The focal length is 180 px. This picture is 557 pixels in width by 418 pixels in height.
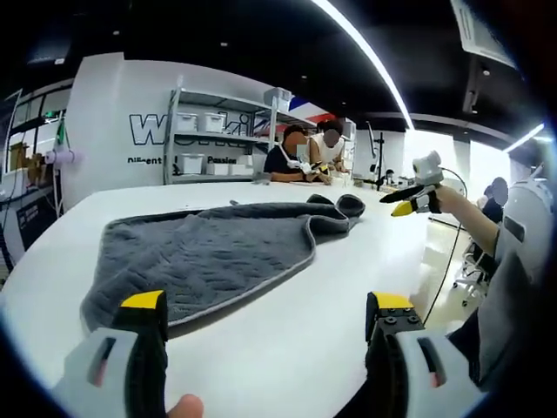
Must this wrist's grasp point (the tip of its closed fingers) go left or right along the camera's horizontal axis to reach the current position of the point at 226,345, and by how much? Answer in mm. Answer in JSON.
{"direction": "left", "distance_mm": 41}

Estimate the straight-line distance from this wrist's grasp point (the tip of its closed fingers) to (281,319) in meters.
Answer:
0.074

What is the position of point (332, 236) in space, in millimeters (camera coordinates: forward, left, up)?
(413, -130, -57)

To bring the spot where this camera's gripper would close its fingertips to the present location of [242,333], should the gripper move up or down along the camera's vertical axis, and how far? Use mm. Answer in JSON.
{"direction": "down", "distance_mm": 63}

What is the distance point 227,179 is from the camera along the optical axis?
106.49 inches

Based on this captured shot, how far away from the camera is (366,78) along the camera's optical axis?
9.847 ft

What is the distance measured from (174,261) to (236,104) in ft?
10.715

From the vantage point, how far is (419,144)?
4285 mm

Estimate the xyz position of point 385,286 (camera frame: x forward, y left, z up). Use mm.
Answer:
(218, -160, -109)

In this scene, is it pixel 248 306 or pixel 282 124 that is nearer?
pixel 248 306

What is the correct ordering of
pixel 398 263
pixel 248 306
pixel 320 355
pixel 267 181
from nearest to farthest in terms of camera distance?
pixel 320 355 < pixel 248 306 < pixel 398 263 < pixel 267 181

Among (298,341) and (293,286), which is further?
(293,286)

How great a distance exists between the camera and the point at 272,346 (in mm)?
132

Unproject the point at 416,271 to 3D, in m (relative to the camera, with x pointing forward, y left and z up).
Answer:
(0.250, -0.254, -0.107)

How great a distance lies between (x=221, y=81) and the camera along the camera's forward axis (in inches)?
109.18

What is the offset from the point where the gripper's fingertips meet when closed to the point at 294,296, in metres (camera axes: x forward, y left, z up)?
(0.081, -0.025, -0.052)

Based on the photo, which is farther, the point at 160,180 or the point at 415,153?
the point at 415,153

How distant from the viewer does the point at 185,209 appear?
0.537 m

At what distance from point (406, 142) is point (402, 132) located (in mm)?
359

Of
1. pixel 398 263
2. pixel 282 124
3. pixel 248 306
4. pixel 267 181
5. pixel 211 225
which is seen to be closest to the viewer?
pixel 248 306

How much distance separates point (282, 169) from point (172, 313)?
5.631 feet

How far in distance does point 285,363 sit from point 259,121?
4.164 meters

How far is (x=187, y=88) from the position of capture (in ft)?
7.878

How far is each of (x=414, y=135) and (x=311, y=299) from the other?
664.5 centimetres

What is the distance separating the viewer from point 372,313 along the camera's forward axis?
86 millimetres

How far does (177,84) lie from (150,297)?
11.545 feet

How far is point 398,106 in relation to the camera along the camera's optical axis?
150.63 inches
